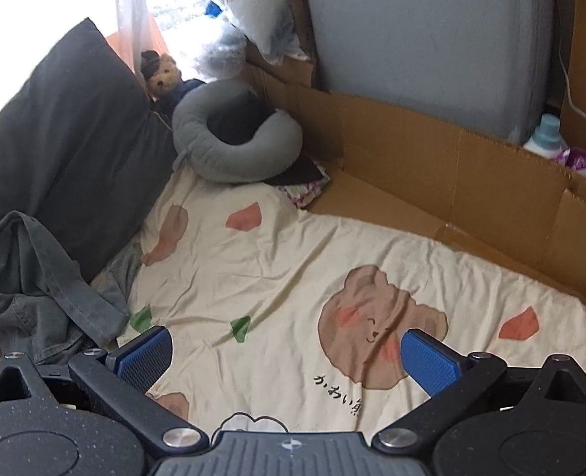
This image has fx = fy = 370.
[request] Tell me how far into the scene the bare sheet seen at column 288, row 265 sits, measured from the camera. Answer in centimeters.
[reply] 68.0 centimeters
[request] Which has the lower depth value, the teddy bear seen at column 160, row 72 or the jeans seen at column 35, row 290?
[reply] the jeans
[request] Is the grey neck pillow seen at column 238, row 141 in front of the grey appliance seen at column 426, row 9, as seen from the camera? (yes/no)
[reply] no
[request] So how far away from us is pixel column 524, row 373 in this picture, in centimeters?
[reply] 7.8 centimeters
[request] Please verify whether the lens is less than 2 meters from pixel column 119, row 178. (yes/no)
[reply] yes
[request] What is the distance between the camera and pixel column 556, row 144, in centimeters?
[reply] 50.3 centimeters
